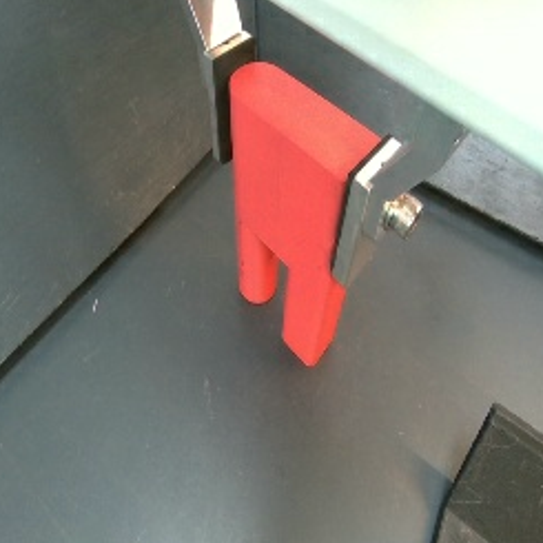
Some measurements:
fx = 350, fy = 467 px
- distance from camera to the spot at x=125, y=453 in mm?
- 166 mm.
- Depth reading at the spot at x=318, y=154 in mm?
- 122 mm.
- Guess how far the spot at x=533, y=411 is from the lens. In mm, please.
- 183 mm.
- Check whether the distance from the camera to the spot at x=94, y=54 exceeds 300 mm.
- No.
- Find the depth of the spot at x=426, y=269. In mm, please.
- 225 mm.
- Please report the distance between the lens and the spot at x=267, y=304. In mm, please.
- 209 mm.
